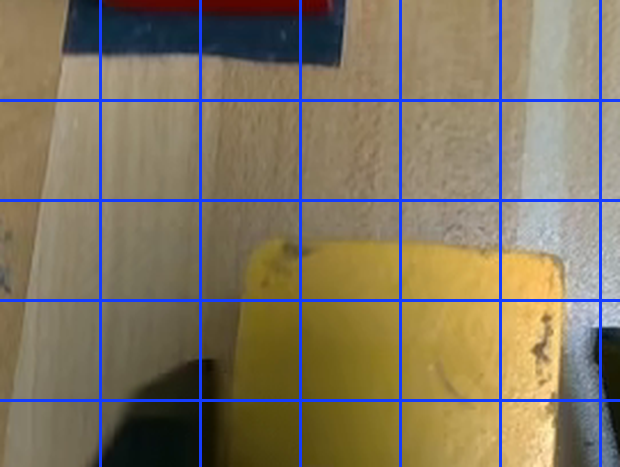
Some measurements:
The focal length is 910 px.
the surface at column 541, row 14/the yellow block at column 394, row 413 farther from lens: The surface at column 541, row 14
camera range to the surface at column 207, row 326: 15.0cm
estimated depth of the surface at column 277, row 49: 16.1cm
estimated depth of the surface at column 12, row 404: 14.9cm
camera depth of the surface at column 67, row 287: 15.3cm
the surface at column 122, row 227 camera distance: 15.5cm
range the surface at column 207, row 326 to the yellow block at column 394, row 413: 5.1cm
